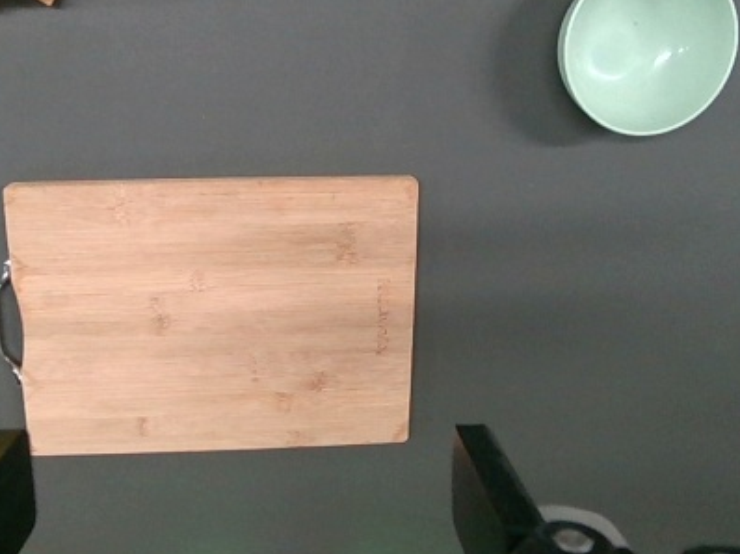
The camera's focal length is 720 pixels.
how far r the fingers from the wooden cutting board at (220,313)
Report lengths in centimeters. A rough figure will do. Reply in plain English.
Straight-line range from the fingertips to the wooden cutting board at (220,313): 44cm.
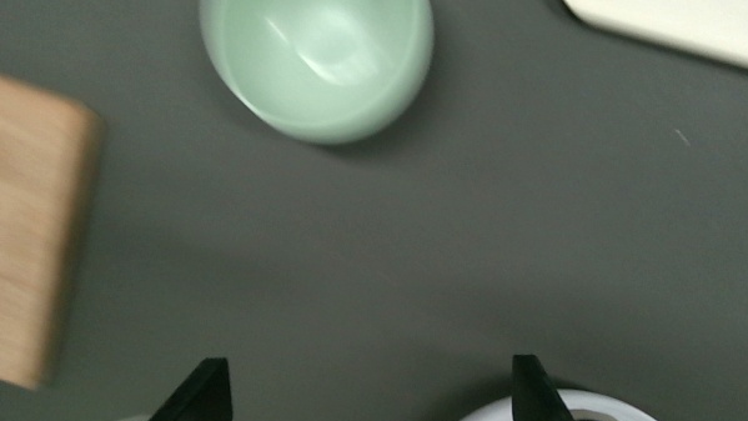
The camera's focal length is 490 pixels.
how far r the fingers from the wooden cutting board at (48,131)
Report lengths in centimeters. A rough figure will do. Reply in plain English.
Straight-line range from the fingertips to the wooden cutting board at (48,131): 34cm.
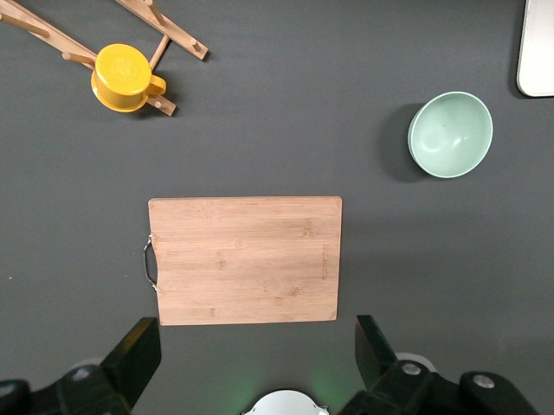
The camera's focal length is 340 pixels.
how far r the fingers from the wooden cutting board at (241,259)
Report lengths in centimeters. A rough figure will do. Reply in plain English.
Straight-line range from the fingertips to the wooden cutting board at (241,259): 44cm.
